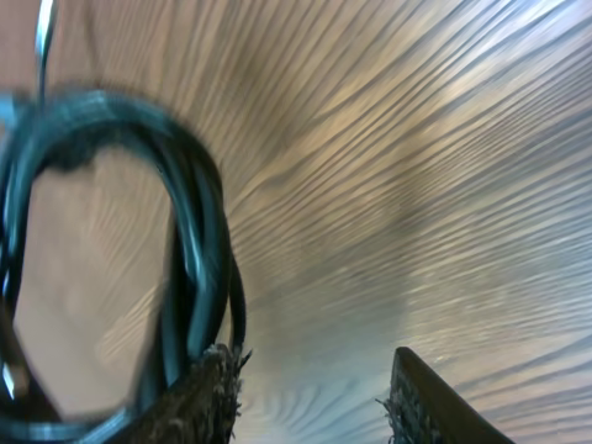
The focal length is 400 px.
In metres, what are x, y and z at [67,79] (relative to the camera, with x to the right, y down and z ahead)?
(-0.215, -0.134, 0.385)

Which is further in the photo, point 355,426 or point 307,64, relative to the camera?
point 355,426

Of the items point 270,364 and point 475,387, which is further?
point 270,364

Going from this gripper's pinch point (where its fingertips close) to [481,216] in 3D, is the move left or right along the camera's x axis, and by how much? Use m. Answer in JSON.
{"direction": "right", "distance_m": 0.084}

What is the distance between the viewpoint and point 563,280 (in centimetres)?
17.6

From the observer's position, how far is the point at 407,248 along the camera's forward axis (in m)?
0.222

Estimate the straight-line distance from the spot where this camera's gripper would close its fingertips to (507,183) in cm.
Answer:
13.0

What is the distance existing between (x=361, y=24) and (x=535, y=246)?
131mm

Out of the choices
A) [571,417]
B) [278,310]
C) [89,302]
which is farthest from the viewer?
[89,302]

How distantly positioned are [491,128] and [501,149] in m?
0.010

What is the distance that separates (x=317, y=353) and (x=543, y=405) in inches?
6.33

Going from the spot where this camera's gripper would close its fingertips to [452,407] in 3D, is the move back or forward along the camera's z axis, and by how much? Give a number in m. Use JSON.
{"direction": "back", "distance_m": 0.031}

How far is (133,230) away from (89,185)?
77mm

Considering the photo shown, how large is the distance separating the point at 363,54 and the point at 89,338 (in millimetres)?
750

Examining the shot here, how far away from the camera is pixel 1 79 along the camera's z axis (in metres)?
0.481

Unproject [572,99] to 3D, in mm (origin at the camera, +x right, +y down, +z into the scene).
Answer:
(105, -47, 145)

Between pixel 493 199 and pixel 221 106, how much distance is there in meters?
0.179

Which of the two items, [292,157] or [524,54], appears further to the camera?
[292,157]

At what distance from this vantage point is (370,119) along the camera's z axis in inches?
7.99

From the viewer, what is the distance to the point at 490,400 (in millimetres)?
231

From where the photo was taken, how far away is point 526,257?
182 mm

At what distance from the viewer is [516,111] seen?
0.524 ft

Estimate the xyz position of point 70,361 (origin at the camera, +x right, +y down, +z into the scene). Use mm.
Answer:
(-430, 268, 785)

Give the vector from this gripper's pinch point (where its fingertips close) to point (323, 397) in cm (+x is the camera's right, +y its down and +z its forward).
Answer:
(1.9, 11.6, 24.8)

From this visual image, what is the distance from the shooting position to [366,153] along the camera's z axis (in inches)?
8.39

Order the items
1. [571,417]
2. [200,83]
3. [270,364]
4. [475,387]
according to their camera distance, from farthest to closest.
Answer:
[270,364]
[200,83]
[475,387]
[571,417]

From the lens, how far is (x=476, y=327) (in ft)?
0.709
